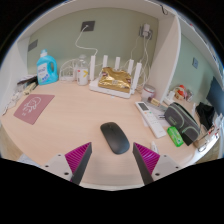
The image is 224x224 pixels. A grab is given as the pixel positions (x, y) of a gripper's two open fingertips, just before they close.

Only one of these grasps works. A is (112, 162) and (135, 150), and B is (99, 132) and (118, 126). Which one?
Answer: B

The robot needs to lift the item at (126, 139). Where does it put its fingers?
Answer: [[102, 144], [128, 137]]

